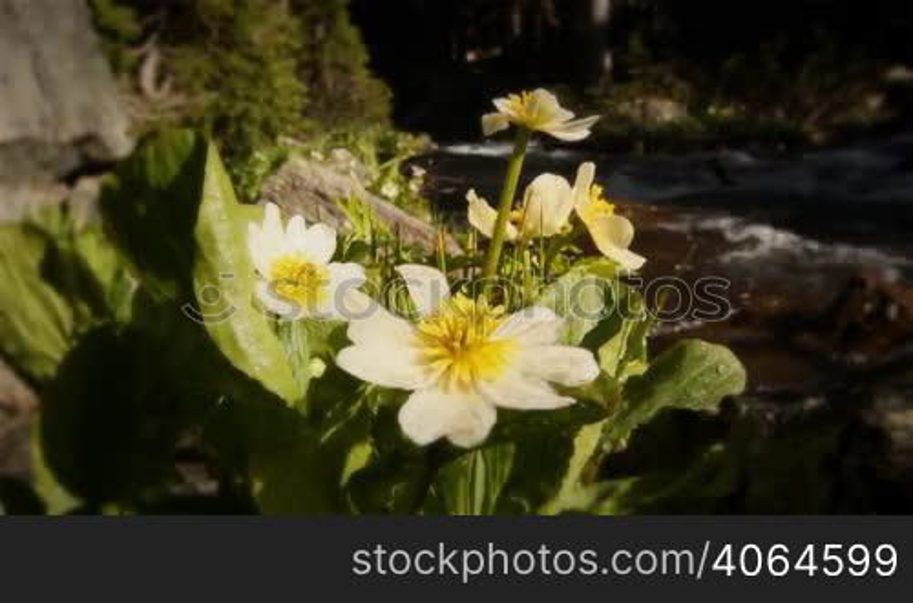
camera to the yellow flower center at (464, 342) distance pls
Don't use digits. Eight inches
